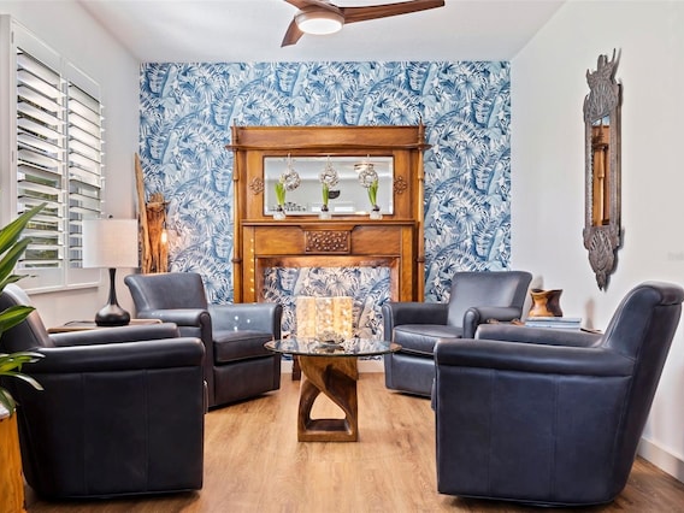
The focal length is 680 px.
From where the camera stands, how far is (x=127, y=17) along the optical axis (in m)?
4.81

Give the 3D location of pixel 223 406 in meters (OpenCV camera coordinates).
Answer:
(-0.81, 1.03, 4.65)

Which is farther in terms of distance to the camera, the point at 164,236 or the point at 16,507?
the point at 164,236

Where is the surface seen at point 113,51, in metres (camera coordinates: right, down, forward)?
(-1.78, -1.60, 5.28)

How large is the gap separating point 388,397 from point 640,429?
243cm

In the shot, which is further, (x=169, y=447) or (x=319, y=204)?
(x=319, y=204)

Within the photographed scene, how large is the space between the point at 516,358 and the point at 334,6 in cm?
195

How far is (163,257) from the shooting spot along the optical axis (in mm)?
5877

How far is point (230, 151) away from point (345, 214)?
1.16 meters

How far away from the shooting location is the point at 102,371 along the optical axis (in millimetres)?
2679

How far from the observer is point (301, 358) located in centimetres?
374

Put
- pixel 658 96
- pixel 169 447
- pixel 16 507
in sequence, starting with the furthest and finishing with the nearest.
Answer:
pixel 658 96 > pixel 169 447 > pixel 16 507

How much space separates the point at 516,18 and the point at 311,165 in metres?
2.08

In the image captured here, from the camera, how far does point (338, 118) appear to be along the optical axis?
20.0ft

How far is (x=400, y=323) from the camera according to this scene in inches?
206

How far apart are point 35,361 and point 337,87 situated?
13.6ft

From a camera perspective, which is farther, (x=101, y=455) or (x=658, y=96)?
(x=658, y=96)

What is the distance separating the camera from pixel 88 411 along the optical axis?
268 cm

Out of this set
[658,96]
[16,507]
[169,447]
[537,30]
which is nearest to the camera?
[16,507]

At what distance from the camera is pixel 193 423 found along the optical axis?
9.09ft

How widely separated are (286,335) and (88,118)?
2.29 m

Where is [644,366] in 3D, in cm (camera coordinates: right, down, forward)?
(117, 42, 266)

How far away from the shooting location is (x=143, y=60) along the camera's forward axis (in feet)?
19.5
